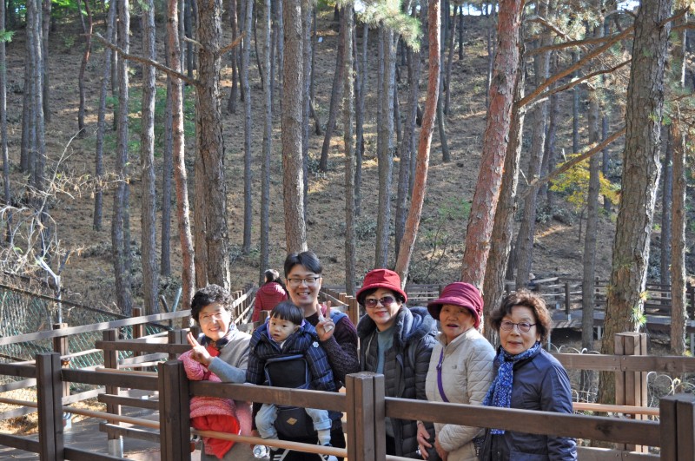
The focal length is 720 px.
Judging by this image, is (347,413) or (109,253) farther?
(109,253)

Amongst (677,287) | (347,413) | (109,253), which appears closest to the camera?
(347,413)

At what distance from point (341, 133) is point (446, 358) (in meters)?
33.8

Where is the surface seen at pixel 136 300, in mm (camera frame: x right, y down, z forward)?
(-6467, 2160, 22172)

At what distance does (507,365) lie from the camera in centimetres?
349

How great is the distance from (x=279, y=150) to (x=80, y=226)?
11.3 m

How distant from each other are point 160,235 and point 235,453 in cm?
2439

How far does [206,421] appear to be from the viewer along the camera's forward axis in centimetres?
432

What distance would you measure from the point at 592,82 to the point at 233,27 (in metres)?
23.2

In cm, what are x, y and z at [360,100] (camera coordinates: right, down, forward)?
(52, -541, 3000)

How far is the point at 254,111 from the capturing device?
126 feet

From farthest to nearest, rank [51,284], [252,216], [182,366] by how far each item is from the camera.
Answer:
[252,216] → [51,284] → [182,366]

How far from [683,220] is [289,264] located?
13.0 m

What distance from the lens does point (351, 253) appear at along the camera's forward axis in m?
19.1

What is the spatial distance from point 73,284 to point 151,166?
5.87 metres

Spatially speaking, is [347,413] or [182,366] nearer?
[347,413]

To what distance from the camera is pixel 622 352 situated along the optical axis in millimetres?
5203

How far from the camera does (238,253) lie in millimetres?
26547

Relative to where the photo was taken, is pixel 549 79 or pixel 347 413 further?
pixel 549 79

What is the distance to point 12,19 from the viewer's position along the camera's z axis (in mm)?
44844

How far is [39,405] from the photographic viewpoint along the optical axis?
475cm

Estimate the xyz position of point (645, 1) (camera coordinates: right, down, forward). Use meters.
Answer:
(3.45, -2.66, 8.38)

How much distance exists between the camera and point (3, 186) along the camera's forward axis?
25.5 m
